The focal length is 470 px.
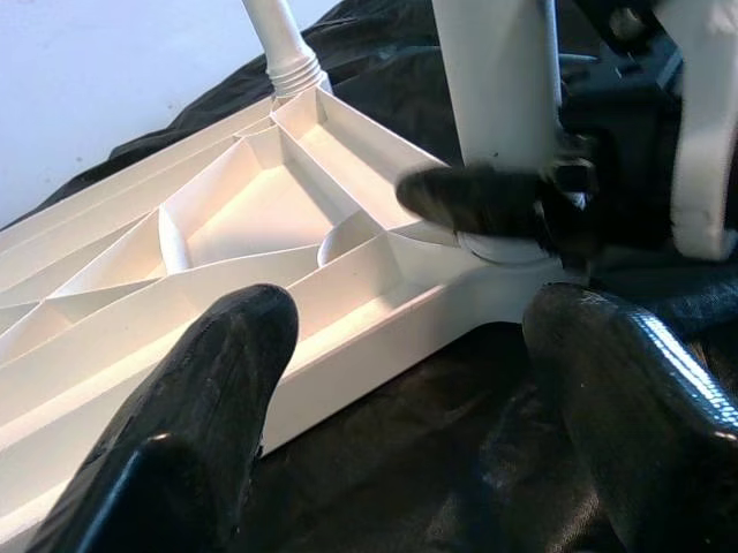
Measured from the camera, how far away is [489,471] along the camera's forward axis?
166mm

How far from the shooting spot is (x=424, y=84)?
16.35 inches

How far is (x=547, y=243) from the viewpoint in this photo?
6.66 inches

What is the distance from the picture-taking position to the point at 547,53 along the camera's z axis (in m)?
0.15

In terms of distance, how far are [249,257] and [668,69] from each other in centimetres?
19.5

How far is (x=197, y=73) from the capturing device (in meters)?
0.66

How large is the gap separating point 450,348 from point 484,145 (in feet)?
0.29

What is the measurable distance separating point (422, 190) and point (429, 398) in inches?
3.34

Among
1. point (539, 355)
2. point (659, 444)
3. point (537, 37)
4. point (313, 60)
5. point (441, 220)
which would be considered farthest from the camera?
point (313, 60)

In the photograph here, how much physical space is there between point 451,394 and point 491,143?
100 millimetres

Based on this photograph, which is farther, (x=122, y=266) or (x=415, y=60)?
(x=415, y=60)

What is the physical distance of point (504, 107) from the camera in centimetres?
15.9

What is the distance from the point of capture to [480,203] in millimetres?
170

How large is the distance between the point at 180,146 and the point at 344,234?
26.0 centimetres

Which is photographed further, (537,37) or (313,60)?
(313,60)

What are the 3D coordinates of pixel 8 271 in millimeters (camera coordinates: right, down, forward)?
(-281, -3, 360)

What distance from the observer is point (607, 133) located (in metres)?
0.14

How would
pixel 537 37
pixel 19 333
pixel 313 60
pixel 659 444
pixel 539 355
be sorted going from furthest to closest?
pixel 313 60 → pixel 19 333 → pixel 537 37 → pixel 539 355 → pixel 659 444

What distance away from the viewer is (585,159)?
5.53 inches

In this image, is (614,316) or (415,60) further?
(415,60)

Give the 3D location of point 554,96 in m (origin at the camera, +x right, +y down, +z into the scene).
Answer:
(0.060, -0.060, 0.157)

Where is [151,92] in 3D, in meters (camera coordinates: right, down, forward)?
(-0.297, -0.245, 0.627)

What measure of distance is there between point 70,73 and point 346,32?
345mm
